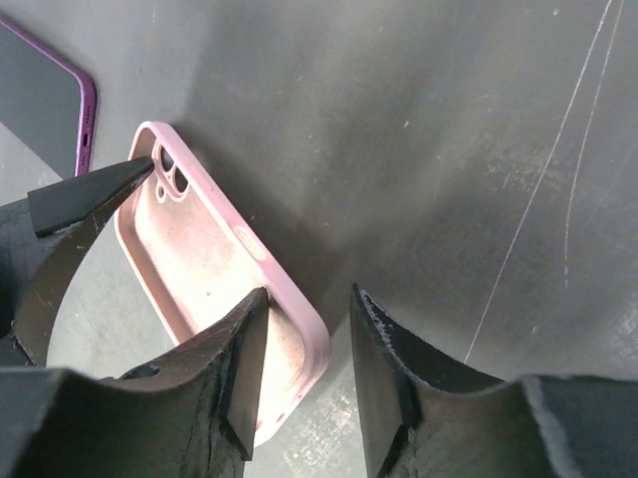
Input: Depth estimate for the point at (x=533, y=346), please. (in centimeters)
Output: That's 12.2 centimeters.
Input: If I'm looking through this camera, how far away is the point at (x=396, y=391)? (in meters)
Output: It's 0.067 meters away.
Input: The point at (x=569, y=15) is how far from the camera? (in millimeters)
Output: Its depth is about 103 millimeters.
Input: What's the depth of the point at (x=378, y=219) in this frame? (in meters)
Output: Roughly 0.144 meters from the viewpoint.
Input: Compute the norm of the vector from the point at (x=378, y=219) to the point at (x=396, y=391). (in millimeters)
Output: Roughly 85 millimeters.
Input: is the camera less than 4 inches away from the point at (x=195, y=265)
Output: no
